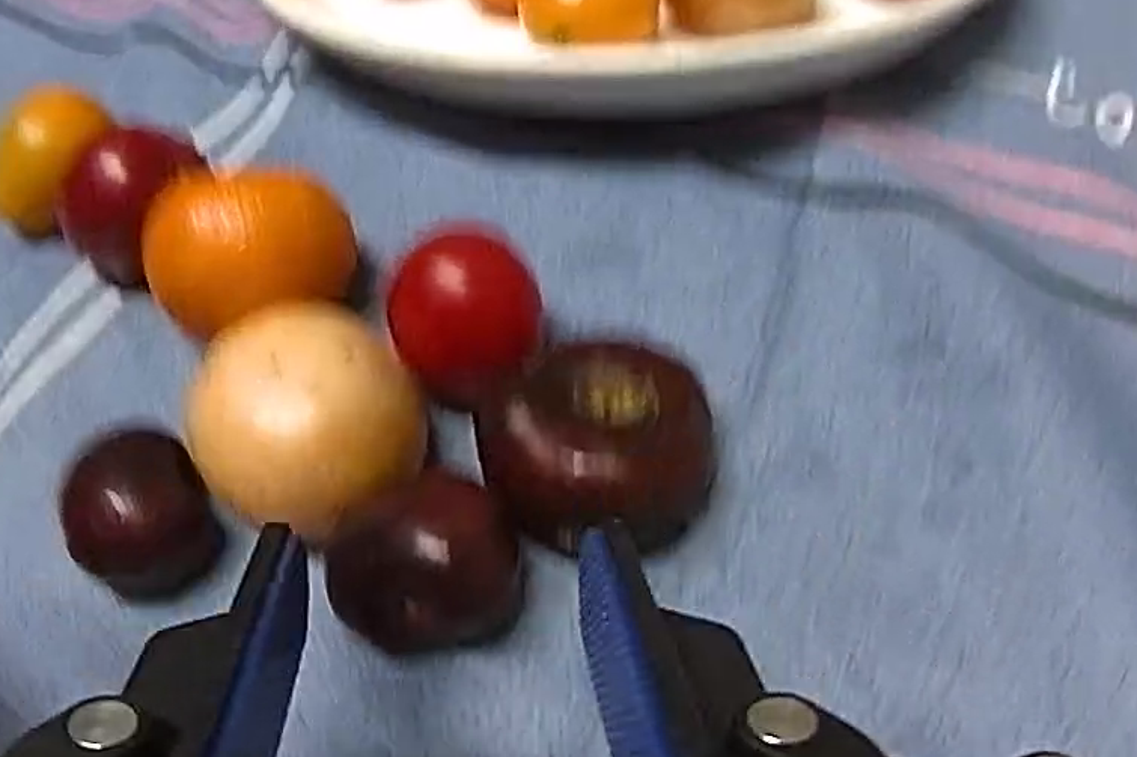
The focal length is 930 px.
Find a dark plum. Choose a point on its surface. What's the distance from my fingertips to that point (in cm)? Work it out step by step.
Where the fingertips would meet: pixel (454, 568), depth ≈ 12.9 cm
Dark plum: pixel (425, 562), depth ≈ 13.5 cm
Ahead = object depth - fingertip depth = 13.5 - 12.9 = 0.6 cm
Right of the fingertips ≈ -0.4 cm
Down from the fingertips ≈ 0.1 cm
Total distance = √(ahead² + right² + down²) = √(0.6² + (-0.4)² + 0.1²) = 0.7 cm
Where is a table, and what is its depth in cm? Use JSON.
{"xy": [987, 536], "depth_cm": 13.5}
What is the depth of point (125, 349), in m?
0.212
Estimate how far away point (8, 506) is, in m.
0.186
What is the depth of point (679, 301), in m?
0.185
